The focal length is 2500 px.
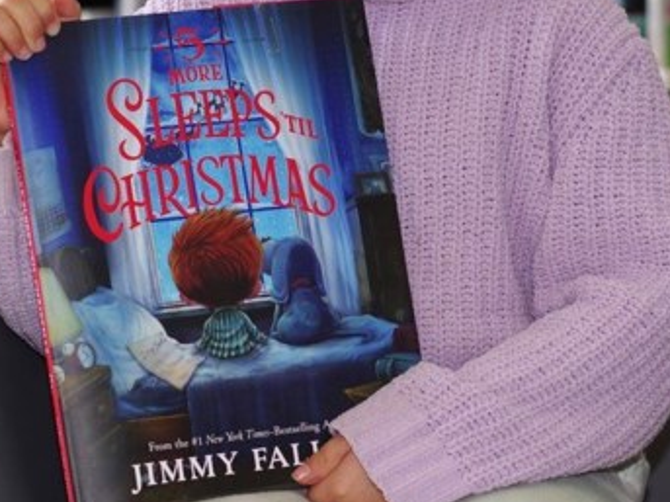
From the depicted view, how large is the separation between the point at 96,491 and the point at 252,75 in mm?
276

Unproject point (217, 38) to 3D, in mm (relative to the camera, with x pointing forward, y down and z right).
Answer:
(1581, -135, -74)

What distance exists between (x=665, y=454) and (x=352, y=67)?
46 cm

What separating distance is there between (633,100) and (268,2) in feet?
0.81

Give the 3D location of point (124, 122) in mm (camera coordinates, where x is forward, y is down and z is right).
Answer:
(1561, -80, -131)

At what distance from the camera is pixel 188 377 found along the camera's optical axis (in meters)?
1.55

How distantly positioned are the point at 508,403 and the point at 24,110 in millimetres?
350

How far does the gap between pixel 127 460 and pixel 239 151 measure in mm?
202

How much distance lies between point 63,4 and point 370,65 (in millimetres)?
198

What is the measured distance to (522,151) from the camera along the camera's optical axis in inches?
65.1

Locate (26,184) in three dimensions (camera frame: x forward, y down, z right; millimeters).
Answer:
(1554, -41, -191)

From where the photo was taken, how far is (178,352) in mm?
1556

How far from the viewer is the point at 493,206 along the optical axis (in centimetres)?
165

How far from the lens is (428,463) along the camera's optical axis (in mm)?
1526

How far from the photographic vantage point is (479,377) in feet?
5.08

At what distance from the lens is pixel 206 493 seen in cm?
155

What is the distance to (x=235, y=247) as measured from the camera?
5.12 ft

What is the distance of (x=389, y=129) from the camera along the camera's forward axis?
5.46 feet
